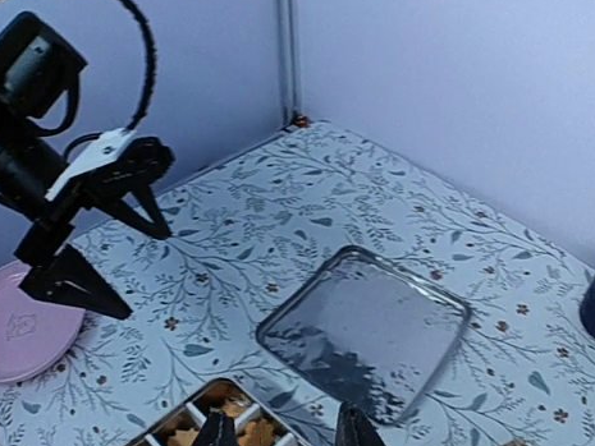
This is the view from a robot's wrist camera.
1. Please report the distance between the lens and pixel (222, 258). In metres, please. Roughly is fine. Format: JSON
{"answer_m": 0.56}
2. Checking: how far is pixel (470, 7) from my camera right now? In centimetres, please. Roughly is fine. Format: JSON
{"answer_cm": 49}
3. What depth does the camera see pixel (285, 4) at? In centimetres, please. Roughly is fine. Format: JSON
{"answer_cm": 72}
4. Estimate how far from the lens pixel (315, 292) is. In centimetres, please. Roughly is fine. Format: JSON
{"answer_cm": 51}
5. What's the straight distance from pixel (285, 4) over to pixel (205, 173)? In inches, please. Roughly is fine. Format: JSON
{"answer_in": 13}
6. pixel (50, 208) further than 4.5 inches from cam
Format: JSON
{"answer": true}
